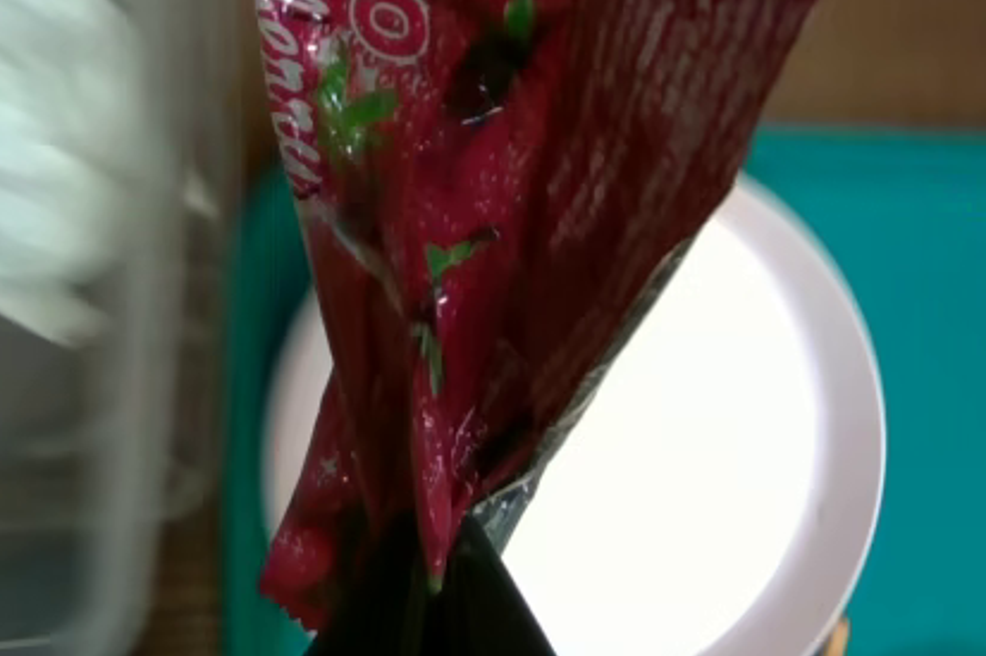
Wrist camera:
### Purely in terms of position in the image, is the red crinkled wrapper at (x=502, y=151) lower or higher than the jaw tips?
In the image, the red crinkled wrapper at (x=502, y=151) appears higher than the jaw tips.

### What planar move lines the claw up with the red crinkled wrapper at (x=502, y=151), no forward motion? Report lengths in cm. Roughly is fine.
For a straight-on approach to the red crinkled wrapper at (x=502, y=151), shift the end effector 1 centimeter to the right and 4 centimeters up.

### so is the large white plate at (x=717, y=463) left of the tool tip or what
nope

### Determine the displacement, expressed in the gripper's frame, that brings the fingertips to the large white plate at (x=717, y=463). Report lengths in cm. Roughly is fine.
Measured from the fingertips in the gripper's own frame, the large white plate at (x=717, y=463) lies 9 centimeters right, 9 centimeters down and 13 centimeters forward.

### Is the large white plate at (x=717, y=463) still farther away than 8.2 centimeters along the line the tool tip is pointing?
yep

